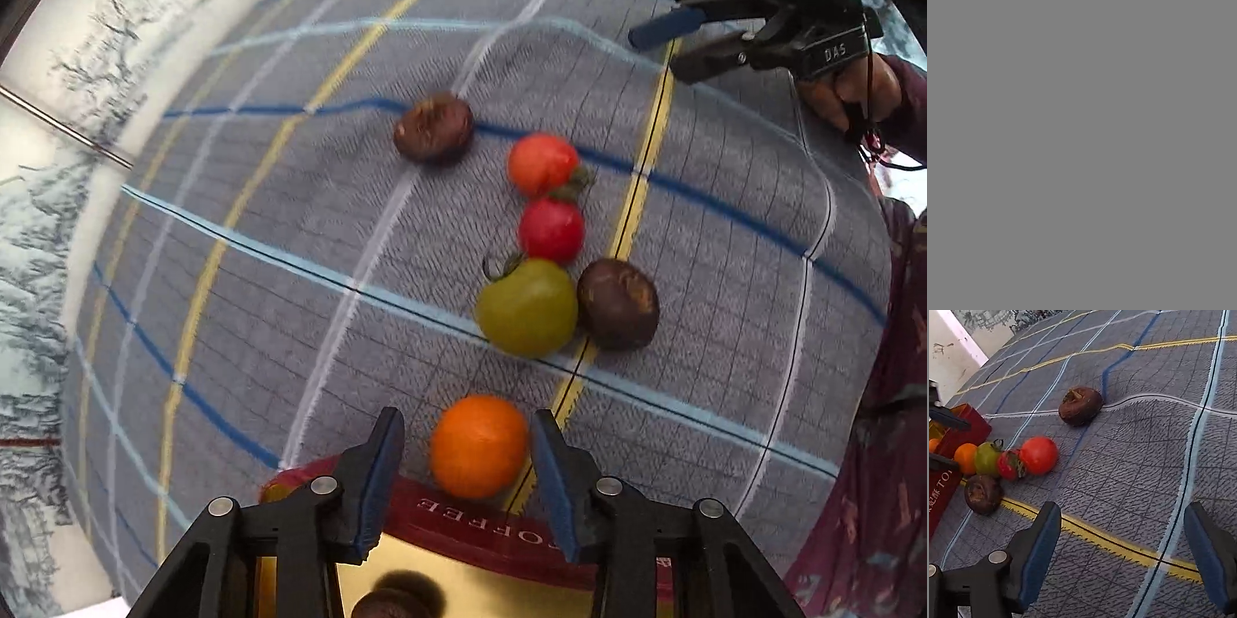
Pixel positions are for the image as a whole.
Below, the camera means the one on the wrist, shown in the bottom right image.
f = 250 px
How far do you reckon the orange at <965, 459> is from the tin at <930, 504> (centimetres)? I get 7.6 cm.
Find the difference in distance from the camera, the orange at <965, 459> versus the surface at <1236, 399>. Answer in centimetres. Roughly 11.4 cm.
Tell me the distance from the viewpoint to the tin at <930, 504>. Answer in centimetres. Close to 26.4 cm.
Tell me how far into the scene the surface at <1038, 391> sits, measured from the camera. Answer in centimetres. The camera is 33.2 cm from the surface at <1038, 391>.
